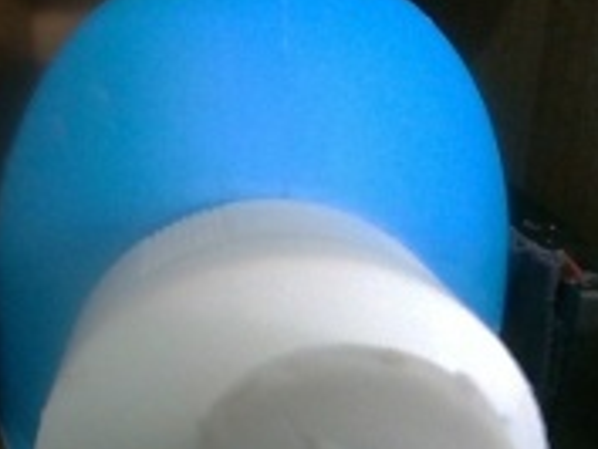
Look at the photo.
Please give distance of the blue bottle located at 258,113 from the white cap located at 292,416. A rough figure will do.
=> It comes to 30 millimeters.
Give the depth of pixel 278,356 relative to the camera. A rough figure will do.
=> Roughly 55 millimeters from the viewpoint.
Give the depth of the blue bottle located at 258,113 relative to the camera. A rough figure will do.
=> The depth is 73 millimeters.
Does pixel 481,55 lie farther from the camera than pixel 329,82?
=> yep
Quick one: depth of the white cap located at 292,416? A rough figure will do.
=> The depth is 56 millimeters.
